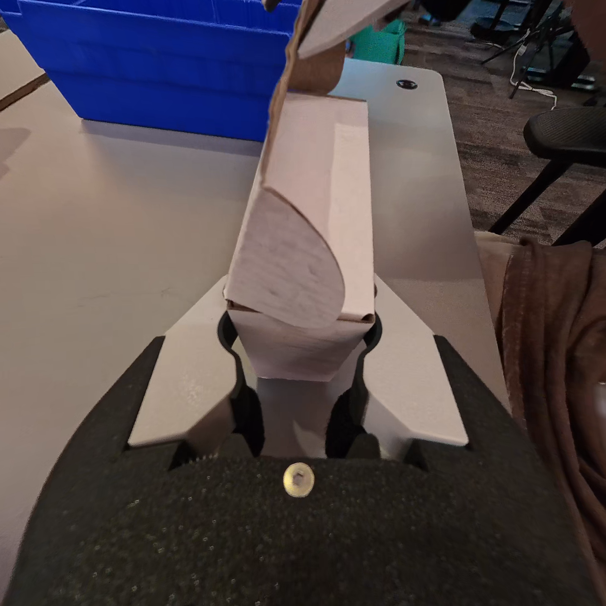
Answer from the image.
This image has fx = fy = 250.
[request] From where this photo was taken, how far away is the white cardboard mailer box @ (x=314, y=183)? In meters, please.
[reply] 0.118 m.
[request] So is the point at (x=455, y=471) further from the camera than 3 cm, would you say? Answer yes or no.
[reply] Yes.
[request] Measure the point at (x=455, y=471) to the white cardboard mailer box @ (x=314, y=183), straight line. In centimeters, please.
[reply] 11.5 cm.
